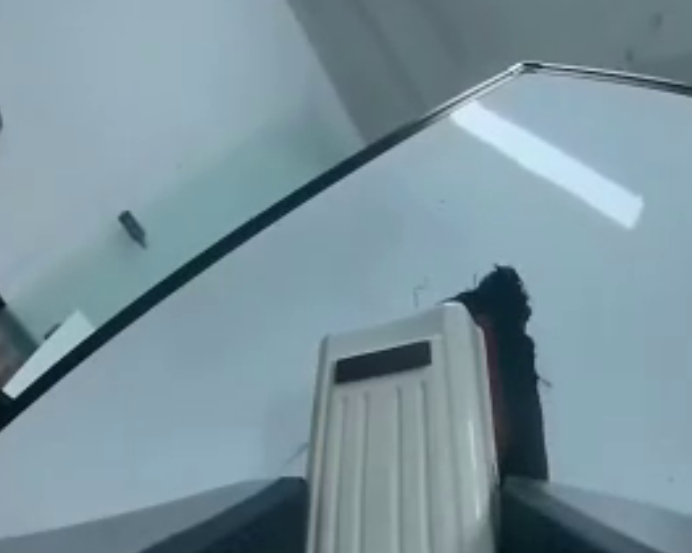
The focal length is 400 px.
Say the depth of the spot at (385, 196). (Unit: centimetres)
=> I'd estimate 26.5 centimetres.
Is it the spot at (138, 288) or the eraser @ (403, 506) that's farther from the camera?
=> the spot at (138, 288)
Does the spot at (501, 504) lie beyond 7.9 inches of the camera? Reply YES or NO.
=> NO
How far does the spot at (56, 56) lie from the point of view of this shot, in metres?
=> Its depth is about 1.740 metres.
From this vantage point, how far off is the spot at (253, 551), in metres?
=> Close to 0.073 metres.
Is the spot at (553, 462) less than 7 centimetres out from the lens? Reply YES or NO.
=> NO
